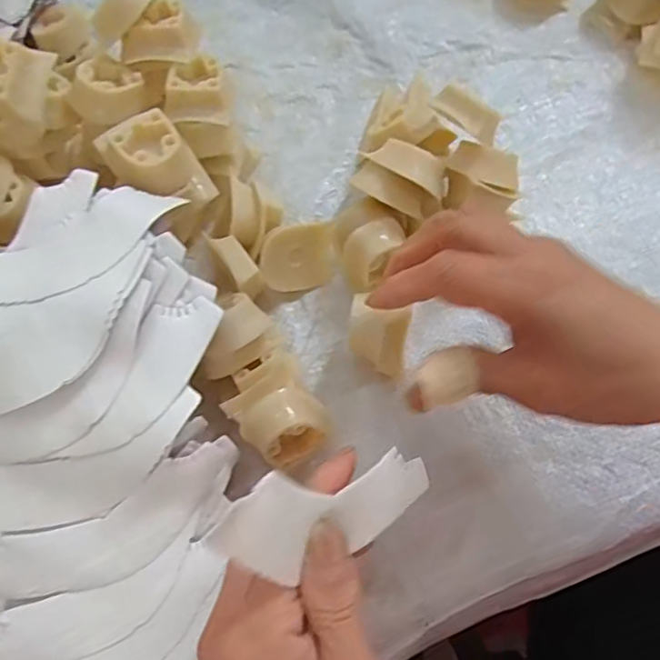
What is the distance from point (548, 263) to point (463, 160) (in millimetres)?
124

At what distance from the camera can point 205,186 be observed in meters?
0.31

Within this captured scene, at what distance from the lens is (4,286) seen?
249 millimetres

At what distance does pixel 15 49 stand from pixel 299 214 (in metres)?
0.17

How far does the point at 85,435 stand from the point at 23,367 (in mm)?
38

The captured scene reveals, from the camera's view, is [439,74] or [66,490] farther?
[439,74]

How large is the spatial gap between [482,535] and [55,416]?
0.692ft

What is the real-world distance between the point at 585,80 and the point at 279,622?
401mm

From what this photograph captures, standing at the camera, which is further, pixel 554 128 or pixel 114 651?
pixel 554 128

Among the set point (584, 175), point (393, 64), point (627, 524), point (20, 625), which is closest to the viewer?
point (20, 625)

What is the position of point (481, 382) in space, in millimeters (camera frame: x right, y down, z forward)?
(59, 21, 225)

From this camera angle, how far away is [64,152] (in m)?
0.36

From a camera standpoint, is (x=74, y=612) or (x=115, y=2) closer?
(x=74, y=612)

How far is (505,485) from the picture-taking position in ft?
0.99

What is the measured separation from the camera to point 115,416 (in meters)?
0.25

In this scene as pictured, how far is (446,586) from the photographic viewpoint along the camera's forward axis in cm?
28.5

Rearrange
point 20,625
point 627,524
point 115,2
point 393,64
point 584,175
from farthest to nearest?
point 393,64
point 584,175
point 115,2
point 627,524
point 20,625

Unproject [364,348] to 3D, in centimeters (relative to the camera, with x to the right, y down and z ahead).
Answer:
(1.8, 1.0, 30.2)

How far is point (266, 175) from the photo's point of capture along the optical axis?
386 millimetres

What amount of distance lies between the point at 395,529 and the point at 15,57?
1.012 ft

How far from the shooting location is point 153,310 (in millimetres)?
254

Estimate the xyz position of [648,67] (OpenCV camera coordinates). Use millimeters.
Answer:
(222, -183, 400)

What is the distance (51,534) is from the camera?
25.6cm
